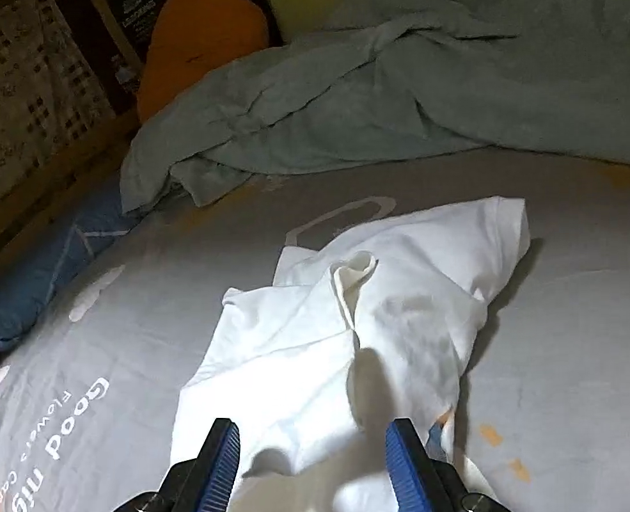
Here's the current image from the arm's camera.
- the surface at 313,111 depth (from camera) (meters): 0.614
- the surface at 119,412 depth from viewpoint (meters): 0.297
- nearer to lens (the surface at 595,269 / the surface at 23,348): surface at 595,269
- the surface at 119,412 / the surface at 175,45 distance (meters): 0.995
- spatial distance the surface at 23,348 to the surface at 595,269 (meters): 0.798
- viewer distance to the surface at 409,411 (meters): 0.150
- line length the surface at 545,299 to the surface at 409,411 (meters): 0.127
